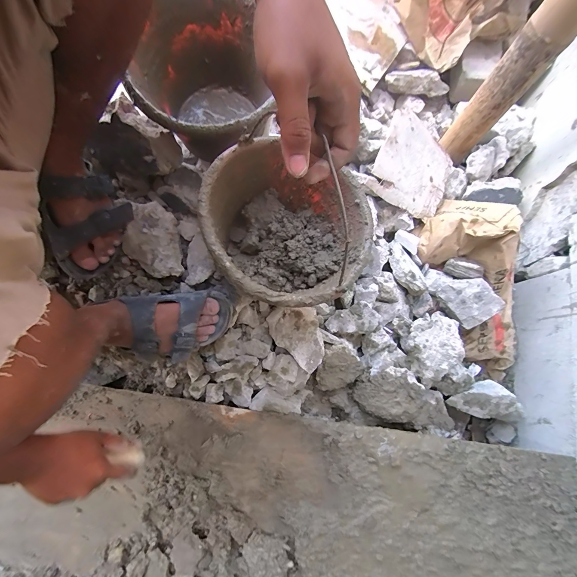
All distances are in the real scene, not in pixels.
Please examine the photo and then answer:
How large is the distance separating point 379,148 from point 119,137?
0.56m

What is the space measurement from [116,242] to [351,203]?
395mm

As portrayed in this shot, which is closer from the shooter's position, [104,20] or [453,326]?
[104,20]

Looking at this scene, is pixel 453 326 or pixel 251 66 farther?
pixel 453 326

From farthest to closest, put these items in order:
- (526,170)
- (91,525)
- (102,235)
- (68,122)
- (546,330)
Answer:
1. (526,170)
2. (546,330)
3. (91,525)
4. (102,235)
5. (68,122)

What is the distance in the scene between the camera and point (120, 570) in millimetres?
501

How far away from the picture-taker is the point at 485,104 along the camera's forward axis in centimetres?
70.2

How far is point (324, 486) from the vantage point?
1.706 feet

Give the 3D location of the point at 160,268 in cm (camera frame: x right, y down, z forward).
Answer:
(-22.2, -3.4, 49.3)

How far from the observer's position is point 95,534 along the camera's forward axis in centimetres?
50.7

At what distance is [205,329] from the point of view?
1.604ft

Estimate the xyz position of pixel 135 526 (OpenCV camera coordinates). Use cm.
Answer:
(-27.3, 42.4, 50.9)

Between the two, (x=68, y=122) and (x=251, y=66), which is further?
(x=251, y=66)

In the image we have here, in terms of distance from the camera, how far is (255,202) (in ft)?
1.60

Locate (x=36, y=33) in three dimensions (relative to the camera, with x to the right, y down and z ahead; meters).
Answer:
(-0.227, -0.230, 0.256)

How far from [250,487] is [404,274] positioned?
1.804 feet

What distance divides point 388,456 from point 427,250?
1.607 feet

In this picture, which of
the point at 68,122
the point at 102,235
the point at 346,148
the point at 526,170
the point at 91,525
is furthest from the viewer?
the point at 526,170

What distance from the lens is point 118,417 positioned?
1.729 ft

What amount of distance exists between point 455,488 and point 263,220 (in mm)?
604

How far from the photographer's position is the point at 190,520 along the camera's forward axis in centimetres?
49.3

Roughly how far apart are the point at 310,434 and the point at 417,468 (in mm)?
206

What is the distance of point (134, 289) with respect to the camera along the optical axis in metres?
0.52
